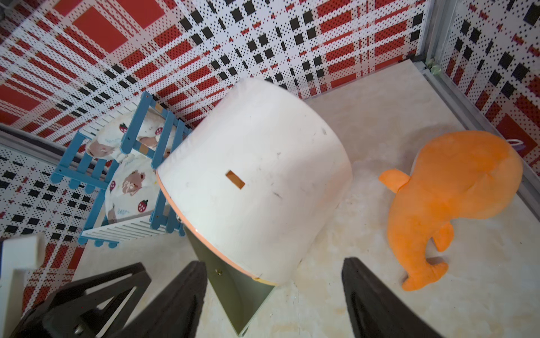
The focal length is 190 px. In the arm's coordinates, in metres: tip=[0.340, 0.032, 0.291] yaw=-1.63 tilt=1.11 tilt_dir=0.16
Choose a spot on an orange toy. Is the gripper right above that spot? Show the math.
Orange toy: pixel (456, 198)
Going straight down, the gripper lands at: (340, 295)
Error right in the picture ≈ 0.172 m
Error up in the picture ≈ 0.095 m
Picture right, in the arm's axes = (cos(yaw), sin(yaw)) = (cos(-1.63), sin(-1.63)) = (-0.059, -0.998)
Picture up, in the arm's axes = (-sin(yaw), cos(yaw)) = (0.998, -0.059)
Move = error right · picture right + error up · picture up = 0.172 · (-0.059, -0.998) + 0.095 · (0.998, -0.059) = (0.085, -0.177) m
New position = tip + move = (0.340, 0.032) + (0.085, -0.177) = (0.425, -0.145) m
Distance to move = √(0.085² + (-0.177)²) = 0.196 m
Lined up (within 0.02 m)? 0.196 ≥ 0.02, so no
